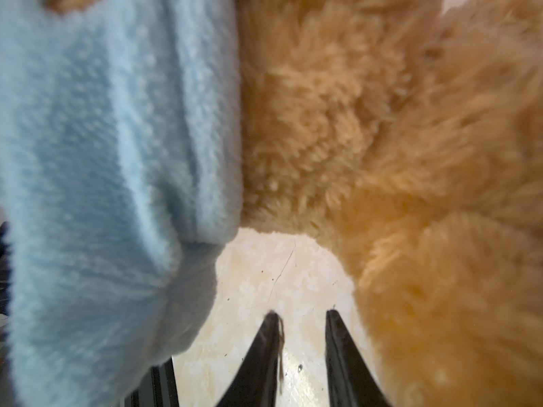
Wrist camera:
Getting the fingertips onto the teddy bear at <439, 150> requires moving 4 cm to the right, 7 cm up and 0 cm back.
